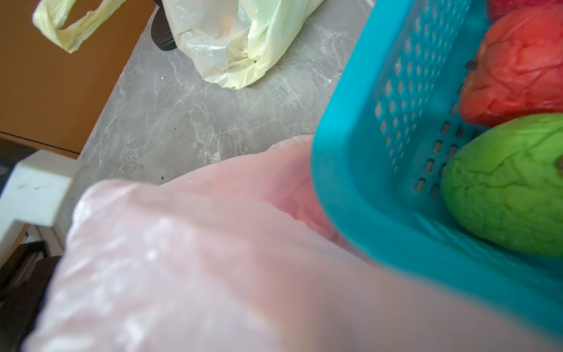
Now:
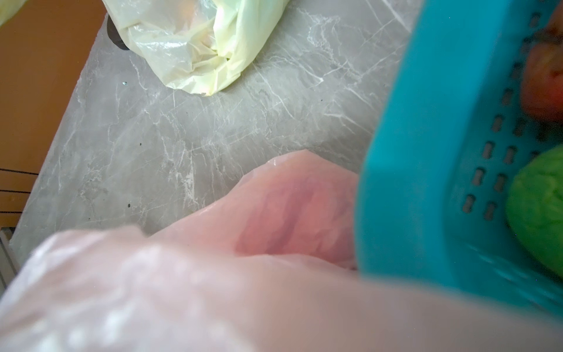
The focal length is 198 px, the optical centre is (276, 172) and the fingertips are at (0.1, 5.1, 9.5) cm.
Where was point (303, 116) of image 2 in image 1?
[314, 108]
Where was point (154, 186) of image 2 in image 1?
[186, 162]
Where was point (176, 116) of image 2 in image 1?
[207, 106]
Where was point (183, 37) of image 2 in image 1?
[223, 42]
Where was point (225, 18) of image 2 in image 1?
[257, 29]
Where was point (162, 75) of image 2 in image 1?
[203, 71]
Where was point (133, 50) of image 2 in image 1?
[182, 50]
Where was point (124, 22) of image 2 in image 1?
[180, 29]
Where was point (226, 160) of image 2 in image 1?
[248, 142]
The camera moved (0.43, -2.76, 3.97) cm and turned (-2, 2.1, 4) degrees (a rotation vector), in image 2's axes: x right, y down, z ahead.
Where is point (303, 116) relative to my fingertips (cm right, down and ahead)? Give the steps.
Match in image 1: (314, 108)
Lens distortion: small, but non-square pixels can throw off triangulation
Depth by eye ≈ 16.5 cm
Right of the camera ≈ 2.3 cm
Down from the camera ≈ -4.4 cm
Offset = (right, down, depth) − fingertips = (2.3, -4.4, 16.5) − (0.1, 5.1, 9.5) = (2.2, -9.5, 7.0) cm
If I closed now, would that point be between the fingertips? no
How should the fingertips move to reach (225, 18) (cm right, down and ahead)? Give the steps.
Match in image 1: (257, 29)
Lens distortion: small, but non-square pixels can throw off triangulation
Depth by eye ≈ 14.9 cm
Right of the camera ≈ -3.8 cm
Down from the camera ≈ -10.9 cm
Offset = (right, down, depth) − fingertips = (-3.8, -10.9, 14.9) − (0.1, 5.1, 9.5) = (-3.9, -16.0, 5.4) cm
If I closed now, would that point be between the fingertips? no
